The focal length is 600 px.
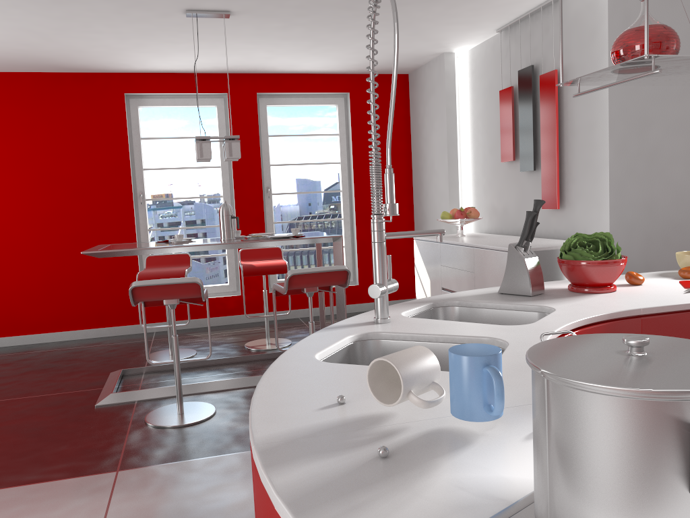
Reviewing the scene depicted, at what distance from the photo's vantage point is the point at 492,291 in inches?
85.9

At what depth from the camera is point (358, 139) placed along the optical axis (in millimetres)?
6530

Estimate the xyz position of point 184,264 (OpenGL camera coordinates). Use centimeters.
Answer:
(-139, -5, -520)

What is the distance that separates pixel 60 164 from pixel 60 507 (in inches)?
162

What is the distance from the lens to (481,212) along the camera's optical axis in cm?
565

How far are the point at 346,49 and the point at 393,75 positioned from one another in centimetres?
418

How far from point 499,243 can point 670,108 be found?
1.49 metres

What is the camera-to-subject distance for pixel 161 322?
20.1 feet

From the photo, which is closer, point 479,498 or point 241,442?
point 479,498

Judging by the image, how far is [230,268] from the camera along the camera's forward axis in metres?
6.39

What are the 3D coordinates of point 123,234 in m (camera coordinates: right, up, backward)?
(-2.22, 0.25, -5.99)

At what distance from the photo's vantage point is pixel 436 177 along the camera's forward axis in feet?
19.9

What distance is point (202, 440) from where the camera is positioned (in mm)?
3198

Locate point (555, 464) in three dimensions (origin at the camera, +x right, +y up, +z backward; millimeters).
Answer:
(181, -176, -512)

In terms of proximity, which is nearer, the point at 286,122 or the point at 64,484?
the point at 64,484

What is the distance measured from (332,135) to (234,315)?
222 cm

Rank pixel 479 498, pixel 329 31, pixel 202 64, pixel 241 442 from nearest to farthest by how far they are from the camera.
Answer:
pixel 479 498 < pixel 241 442 < pixel 329 31 < pixel 202 64

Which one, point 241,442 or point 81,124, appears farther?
point 81,124

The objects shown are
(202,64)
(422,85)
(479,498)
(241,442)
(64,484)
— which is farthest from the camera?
(422,85)

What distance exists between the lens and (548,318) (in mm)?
1673

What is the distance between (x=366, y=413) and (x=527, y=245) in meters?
1.26

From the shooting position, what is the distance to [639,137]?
11.0 ft

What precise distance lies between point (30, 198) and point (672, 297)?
18.5 ft
